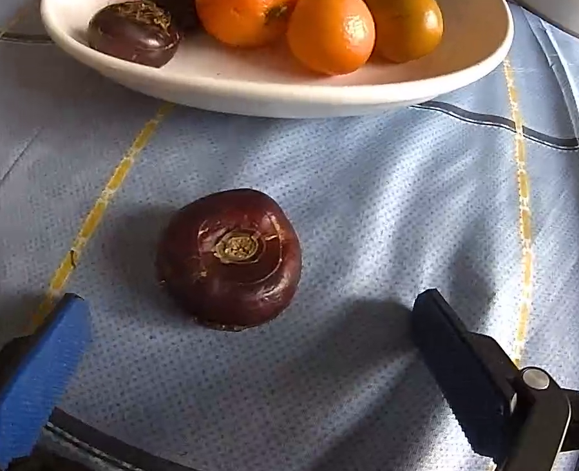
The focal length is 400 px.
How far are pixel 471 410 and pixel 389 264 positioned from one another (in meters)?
0.058

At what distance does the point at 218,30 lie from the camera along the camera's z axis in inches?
5.75

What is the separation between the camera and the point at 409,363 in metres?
0.110

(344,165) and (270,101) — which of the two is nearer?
(270,101)

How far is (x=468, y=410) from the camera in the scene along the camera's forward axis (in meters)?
0.081

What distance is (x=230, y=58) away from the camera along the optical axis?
161 millimetres

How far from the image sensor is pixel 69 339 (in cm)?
9.2

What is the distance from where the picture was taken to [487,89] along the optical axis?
0.575 feet

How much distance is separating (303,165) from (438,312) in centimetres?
7.2

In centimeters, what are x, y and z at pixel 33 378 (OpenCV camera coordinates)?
(-5.6, 3.5, 7.2)

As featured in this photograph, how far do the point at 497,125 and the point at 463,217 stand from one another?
0.199ft

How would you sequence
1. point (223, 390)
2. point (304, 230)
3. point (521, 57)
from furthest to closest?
point (521, 57)
point (304, 230)
point (223, 390)

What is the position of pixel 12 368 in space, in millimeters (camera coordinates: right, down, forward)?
(-59, 32, 68)

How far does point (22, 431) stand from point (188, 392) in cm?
4.9

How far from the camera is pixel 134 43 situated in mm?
132

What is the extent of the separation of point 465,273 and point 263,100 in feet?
0.285

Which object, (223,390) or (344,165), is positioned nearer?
(223,390)

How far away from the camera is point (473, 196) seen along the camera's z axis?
142mm

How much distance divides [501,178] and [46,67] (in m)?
0.226

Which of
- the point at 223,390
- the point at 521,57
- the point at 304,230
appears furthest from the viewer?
the point at 521,57

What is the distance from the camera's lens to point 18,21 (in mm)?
190

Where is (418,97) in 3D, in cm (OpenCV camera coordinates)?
(4.2, -4.3, 11.7)
